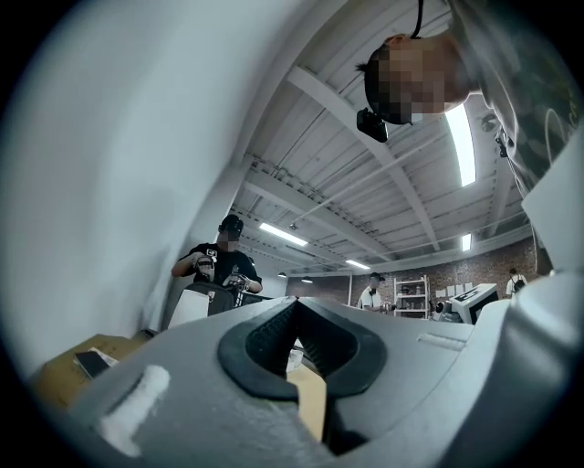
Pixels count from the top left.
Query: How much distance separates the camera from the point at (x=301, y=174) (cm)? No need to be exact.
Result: 220
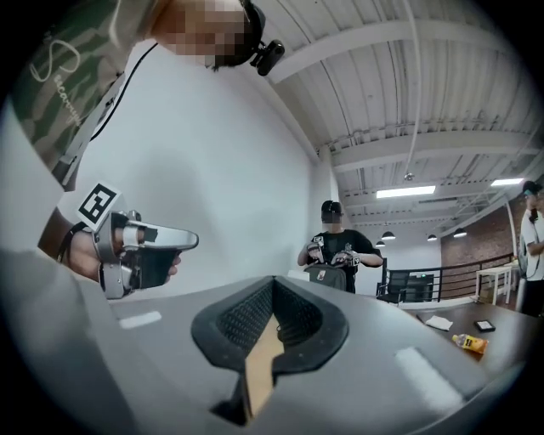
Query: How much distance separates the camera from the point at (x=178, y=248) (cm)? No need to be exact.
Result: 15
